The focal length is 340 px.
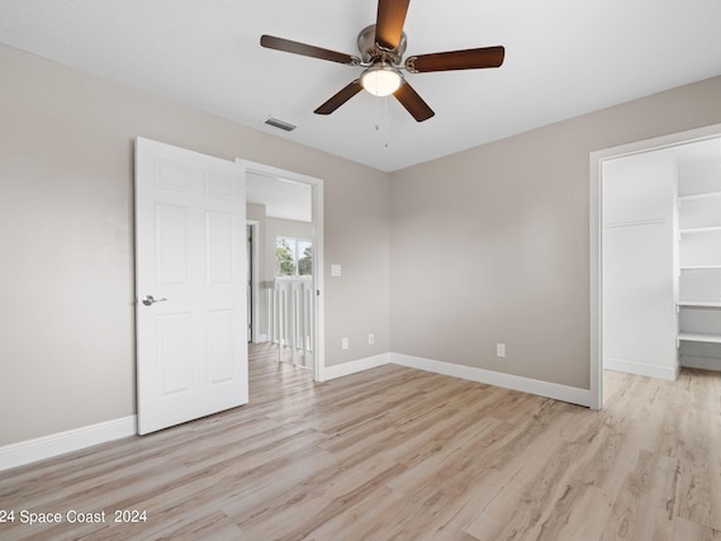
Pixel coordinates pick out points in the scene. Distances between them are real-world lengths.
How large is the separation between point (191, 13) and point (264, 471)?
2604mm

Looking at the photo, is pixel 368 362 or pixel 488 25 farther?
pixel 368 362

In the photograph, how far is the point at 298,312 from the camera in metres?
4.57

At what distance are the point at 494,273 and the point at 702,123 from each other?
6.23ft

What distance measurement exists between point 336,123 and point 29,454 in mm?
3225

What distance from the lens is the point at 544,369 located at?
3090 mm

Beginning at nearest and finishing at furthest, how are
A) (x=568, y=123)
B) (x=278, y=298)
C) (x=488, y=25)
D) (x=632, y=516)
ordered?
(x=632, y=516) → (x=488, y=25) → (x=568, y=123) → (x=278, y=298)

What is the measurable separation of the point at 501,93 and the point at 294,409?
308 centimetres

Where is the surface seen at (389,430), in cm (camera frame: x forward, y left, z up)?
(250, -22, -119)

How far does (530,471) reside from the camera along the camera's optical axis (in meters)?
1.92

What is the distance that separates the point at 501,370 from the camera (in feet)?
11.2

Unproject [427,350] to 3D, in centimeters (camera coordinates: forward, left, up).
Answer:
(406, -83, -98)

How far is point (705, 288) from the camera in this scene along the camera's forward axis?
4073 millimetres

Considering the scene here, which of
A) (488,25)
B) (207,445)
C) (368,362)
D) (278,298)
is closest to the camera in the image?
(488,25)

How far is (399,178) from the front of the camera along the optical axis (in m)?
4.44

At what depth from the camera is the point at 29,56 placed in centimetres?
221

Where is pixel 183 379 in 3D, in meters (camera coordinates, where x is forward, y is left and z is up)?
(2.70, 1.39, -0.86)

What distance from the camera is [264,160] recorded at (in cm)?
331

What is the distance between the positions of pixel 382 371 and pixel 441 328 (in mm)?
891

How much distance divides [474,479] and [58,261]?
291 centimetres

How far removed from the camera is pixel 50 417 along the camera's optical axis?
2.22 meters

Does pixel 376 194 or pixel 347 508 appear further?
pixel 376 194

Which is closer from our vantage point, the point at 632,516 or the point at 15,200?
the point at 632,516
